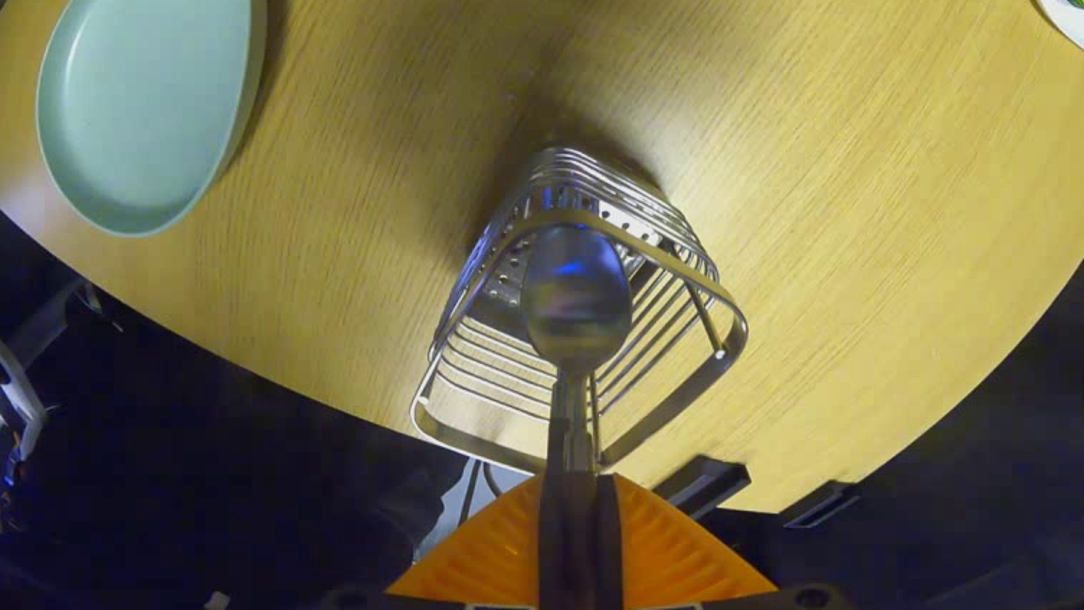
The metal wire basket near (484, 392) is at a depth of 26.6 centimeters.
